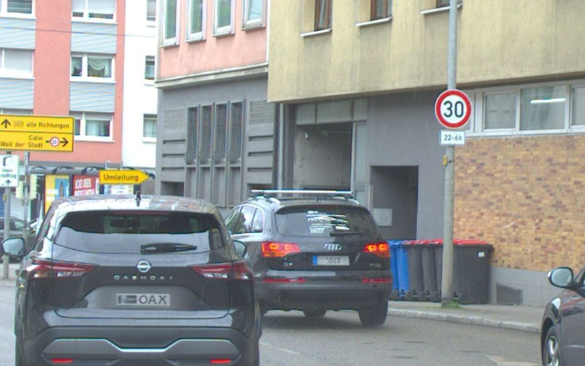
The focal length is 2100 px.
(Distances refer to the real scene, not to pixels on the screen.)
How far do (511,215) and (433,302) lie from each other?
3.54 metres

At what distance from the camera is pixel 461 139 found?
3182 centimetres

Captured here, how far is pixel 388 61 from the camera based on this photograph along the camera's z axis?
39554 mm

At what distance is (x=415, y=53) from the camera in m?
38.3

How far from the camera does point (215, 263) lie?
14781 mm

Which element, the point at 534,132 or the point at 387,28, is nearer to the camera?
the point at 534,132

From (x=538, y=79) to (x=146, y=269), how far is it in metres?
20.3

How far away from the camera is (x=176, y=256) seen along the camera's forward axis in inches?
583

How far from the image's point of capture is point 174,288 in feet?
48.4

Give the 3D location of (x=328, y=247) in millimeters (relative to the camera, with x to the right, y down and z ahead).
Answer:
(454, 803, 26558)

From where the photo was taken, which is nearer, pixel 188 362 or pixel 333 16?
pixel 188 362

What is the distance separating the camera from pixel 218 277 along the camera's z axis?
48.6 feet

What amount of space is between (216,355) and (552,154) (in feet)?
64.3

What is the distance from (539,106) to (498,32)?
1454 millimetres

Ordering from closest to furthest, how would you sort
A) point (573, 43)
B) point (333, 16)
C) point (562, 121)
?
point (573, 43), point (562, 121), point (333, 16)

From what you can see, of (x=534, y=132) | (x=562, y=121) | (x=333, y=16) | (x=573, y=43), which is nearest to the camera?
(x=573, y=43)

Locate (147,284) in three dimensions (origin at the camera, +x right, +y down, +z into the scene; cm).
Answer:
(-102, 71, 1471)

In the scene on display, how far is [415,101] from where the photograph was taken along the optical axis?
39486 millimetres

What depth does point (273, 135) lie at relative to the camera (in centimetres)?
4793

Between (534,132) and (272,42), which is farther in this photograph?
(272,42)

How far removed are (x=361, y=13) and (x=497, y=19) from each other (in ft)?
21.5

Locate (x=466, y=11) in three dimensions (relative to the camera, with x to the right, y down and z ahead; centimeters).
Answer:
(297, -291, 3600)

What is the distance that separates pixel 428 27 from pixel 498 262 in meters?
4.97
